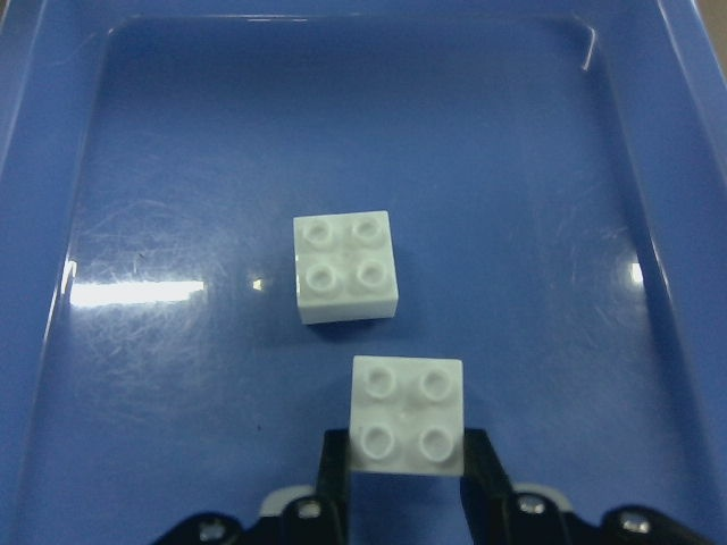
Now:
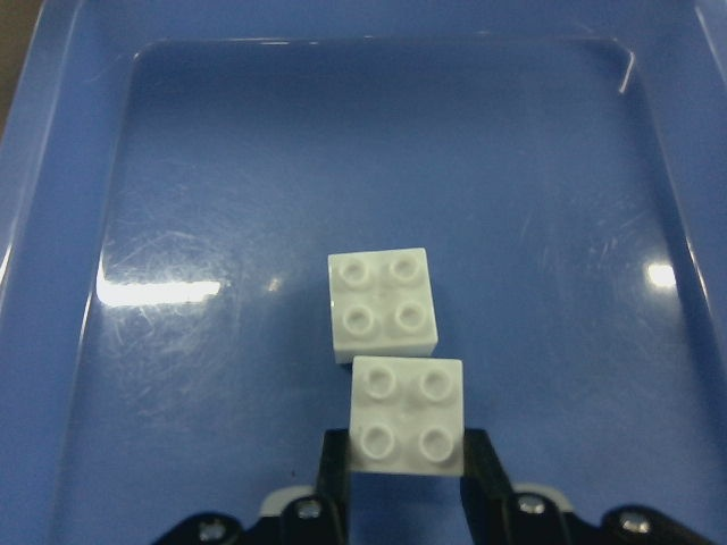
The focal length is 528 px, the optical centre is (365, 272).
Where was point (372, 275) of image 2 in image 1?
[335, 236]
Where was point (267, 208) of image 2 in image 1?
[237, 177]
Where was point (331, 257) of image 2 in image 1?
[296, 219]
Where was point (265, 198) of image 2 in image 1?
[235, 167]
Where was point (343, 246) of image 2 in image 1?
[310, 212]
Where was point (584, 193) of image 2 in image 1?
[546, 164]
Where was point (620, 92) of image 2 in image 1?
[584, 69]
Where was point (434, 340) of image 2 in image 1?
[395, 297]
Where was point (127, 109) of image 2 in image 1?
[101, 83]
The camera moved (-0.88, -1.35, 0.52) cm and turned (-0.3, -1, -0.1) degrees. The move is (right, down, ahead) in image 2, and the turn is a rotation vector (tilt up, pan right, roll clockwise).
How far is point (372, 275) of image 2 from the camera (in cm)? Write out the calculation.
In image 1: (335, 236)
Lens distortion: small
Corrected for the turn = (335, 236) rotated by (0.3, 1, 0.1) degrees = (344, 233)
Shift in y = 233 - 275 = -42 px
Pixels from centre = 233 - 272 = -39 px
Depth = (focal length * move down - pixels from centre * move ahead) / shift = (528 * (-1.35) - (-39) * 0.52) / (-42) = (-712.8 - (-20.28)) / (-42) = -692.52 / (-42) = 16.5 cm
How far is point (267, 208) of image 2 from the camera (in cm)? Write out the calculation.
In image 1: (237, 177)
Lens distortion: small
Corrected for the turn = (237, 177) rotated by (0.3, 1, 0.1) degrees = (247, 174)
Shift in y = 174 - 208 = -34 px
Pixels from centre = 174 - 272 = -98 px
Depth = (focal length * move down - pixels from centre * move ahead) / shift = (528 * (-1.35) - (-98) * 0.52) / (-34) = (-712.8 - (-50.96)) / (-34) = -661.84 / (-34) = 19.5 cm
